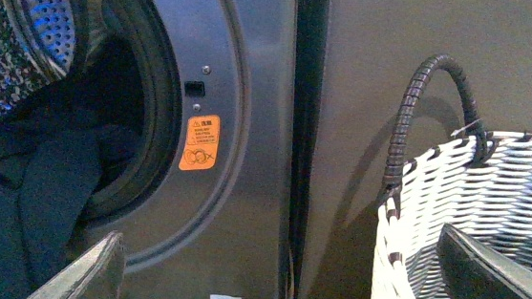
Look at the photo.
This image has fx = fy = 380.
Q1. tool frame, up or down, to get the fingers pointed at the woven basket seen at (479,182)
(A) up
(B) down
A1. B

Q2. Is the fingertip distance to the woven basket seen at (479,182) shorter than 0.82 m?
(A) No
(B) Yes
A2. B

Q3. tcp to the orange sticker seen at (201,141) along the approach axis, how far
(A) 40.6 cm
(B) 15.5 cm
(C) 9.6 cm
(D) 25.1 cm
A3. D

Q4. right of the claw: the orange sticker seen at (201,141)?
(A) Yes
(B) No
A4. B

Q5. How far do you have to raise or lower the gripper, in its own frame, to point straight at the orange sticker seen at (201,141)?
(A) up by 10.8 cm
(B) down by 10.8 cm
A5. B

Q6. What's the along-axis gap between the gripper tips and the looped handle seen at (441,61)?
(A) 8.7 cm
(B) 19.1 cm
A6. B

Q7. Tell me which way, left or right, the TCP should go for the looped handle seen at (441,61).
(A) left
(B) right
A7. B

